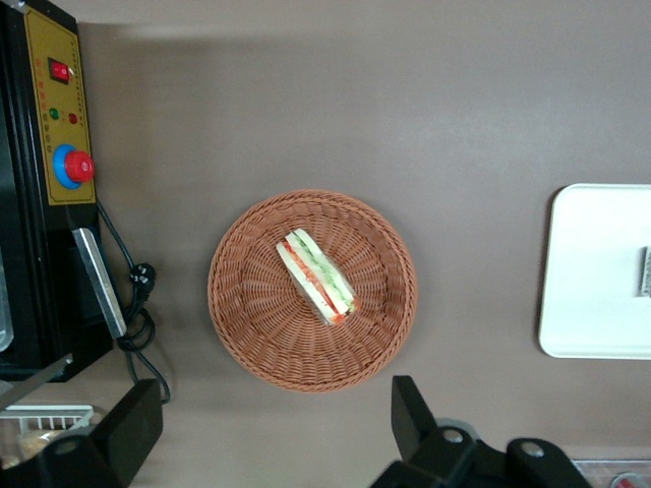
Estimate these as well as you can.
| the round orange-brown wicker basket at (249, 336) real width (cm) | 29.2 |
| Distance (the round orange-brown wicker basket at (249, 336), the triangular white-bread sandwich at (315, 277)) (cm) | 15.7 |
